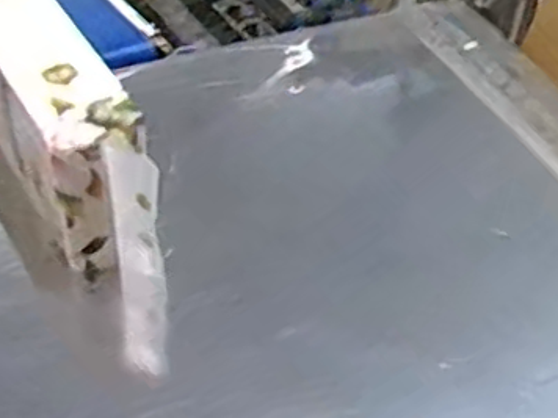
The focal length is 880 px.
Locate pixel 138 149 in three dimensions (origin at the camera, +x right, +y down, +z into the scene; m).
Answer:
(-0.122, -0.052, 0.777)

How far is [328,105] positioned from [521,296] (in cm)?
33.9

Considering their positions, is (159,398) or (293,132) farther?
(293,132)

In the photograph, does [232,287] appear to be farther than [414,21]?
No

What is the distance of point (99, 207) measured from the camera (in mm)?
805

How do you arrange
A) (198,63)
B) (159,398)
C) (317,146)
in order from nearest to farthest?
(159,398)
(317,146)
(198,63)

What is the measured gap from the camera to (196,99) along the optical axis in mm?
1057

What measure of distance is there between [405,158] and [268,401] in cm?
36.2

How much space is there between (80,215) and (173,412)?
197 millimetres

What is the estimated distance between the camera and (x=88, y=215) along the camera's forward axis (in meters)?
0.810

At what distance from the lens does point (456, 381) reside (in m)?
0.786

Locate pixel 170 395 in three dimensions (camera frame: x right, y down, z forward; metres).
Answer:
(-0.097, 0.166, 0.781)

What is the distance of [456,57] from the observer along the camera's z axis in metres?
1.143

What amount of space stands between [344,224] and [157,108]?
27.9 centimetres

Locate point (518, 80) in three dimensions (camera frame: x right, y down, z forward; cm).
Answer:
(30.5, -16.4, 111.1)

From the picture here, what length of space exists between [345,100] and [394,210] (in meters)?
0.185

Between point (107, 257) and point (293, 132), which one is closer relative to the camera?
point (107, 257)

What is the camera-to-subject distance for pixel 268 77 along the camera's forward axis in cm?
107.4

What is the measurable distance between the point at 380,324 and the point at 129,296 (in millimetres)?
244

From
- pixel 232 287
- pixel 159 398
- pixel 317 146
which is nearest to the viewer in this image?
pixel 159 398

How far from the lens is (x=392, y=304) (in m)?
0.850

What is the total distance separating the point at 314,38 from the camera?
3.760ft

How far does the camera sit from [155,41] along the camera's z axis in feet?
3.813
